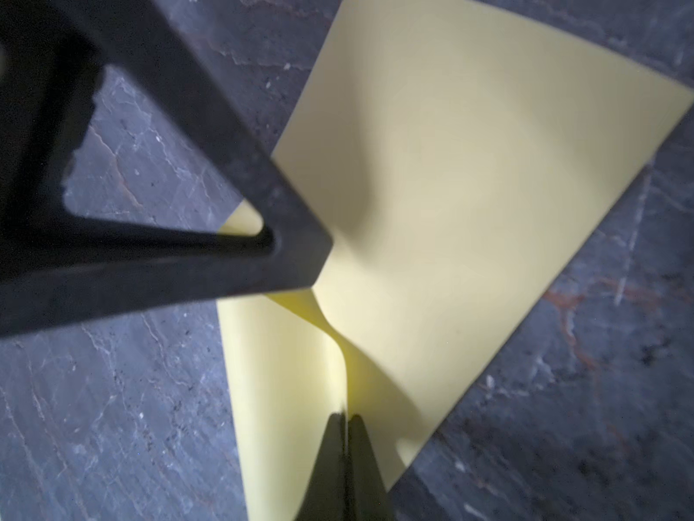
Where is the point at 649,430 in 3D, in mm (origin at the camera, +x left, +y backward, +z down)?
(-75, -71, 39)

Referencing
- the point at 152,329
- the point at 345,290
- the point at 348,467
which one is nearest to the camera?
the point at 348,467

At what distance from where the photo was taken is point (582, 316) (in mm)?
77

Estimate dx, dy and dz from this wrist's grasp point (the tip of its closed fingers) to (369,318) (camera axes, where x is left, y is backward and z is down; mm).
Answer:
(-8, -2, -33)

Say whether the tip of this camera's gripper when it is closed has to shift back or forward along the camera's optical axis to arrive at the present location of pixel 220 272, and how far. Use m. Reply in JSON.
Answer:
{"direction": "back", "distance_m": 0.030}

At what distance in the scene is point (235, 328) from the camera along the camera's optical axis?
0.114 metres

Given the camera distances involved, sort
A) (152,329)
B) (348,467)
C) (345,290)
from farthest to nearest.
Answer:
(152,329), (345,290), (348,467)

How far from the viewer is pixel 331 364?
3.92 inches

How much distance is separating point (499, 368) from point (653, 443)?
0.036 m

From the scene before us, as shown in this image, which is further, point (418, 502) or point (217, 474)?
point (217, 474)

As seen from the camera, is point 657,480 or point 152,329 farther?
point 152,329

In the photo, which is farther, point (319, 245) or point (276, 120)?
point (276, 120)

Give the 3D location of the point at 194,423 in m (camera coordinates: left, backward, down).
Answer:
(0.063, -0.121, 0.063)

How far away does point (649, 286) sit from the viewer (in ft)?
0.236

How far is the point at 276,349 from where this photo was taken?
107 millimetres

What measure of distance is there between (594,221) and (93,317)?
11.5cm

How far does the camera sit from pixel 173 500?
4.88 inches

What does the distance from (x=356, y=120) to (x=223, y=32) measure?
0.247 ft

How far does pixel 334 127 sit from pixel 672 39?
9.1cm

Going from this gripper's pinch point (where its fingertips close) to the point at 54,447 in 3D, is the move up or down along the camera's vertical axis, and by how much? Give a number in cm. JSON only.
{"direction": "down", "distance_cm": 4.2}

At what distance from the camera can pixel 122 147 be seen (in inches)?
5.64

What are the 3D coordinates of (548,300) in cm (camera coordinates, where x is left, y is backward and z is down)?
(-5.5, -7.9, 1.0)

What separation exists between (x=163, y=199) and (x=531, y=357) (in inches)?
5.99

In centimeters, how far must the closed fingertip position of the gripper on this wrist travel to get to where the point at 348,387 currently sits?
1.1

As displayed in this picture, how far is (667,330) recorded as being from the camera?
0.071 meters

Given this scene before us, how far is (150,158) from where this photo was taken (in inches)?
5.36
